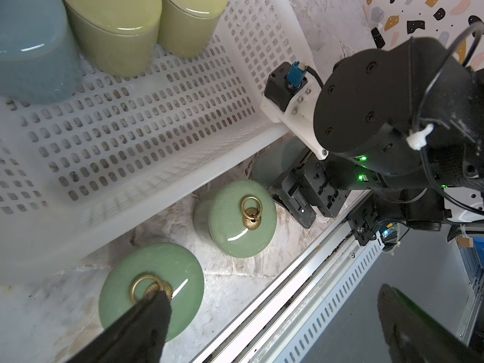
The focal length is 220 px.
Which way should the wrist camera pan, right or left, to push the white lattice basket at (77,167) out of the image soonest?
right
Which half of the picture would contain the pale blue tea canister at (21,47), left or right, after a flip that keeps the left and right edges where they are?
left
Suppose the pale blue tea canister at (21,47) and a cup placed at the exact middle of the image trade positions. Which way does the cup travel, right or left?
left
